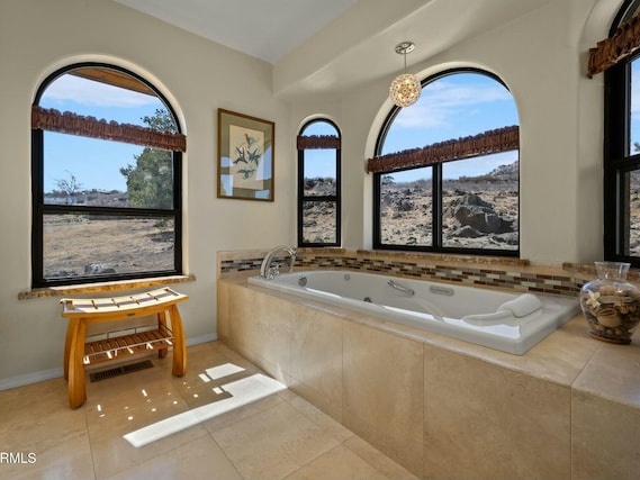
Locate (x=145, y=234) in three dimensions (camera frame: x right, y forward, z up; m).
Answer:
(-1.46, 2.44, 0.05)

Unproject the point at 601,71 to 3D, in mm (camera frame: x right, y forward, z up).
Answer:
(1590, 1711, 956)

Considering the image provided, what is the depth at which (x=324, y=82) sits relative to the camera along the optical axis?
2792 millimetres

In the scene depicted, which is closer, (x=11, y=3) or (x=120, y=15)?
(x=11, y=3)

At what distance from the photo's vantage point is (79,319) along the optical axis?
1691mm

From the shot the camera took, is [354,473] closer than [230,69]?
Yes

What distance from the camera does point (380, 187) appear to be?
3098 millimetres

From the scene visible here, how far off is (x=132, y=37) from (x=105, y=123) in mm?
727

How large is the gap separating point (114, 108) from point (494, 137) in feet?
9.46

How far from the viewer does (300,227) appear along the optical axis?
329cm

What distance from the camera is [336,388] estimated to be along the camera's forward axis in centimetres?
155

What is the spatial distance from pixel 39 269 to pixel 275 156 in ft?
6.94

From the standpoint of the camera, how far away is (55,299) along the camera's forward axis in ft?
6.54

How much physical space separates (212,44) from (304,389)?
9.64ft

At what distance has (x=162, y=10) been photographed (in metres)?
2.29

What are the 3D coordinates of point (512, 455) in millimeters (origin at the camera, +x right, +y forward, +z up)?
(610, 957, -687)

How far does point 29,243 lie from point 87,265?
368 mm

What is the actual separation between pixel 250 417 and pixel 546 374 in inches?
53.8

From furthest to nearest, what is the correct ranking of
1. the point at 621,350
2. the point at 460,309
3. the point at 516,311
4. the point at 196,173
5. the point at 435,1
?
the point at 196,173 > the point at 460,309 > the point at 435,1 > the point at 516,311 > the point at 621,350

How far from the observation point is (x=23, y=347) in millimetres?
1890

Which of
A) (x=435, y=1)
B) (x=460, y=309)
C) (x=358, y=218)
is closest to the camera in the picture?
(x=435, y=1)

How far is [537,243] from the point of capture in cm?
199

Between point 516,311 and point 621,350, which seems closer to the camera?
point 621,350
